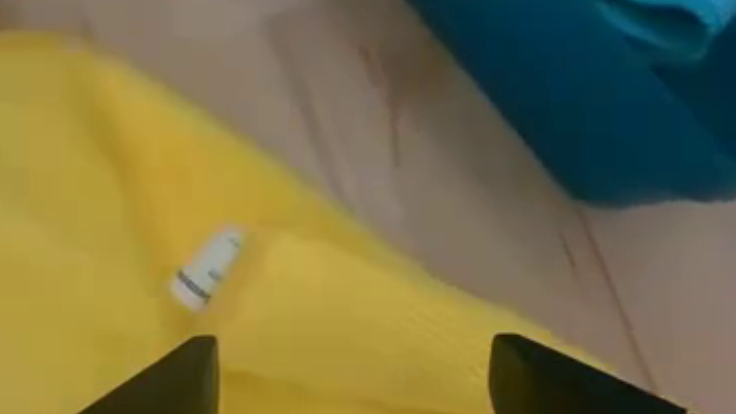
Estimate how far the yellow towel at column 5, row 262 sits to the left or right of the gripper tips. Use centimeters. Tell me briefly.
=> Approximately 8.7 centimeters to the left.
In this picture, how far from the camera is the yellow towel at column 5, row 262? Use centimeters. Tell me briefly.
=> Around 17.6 centimeters.
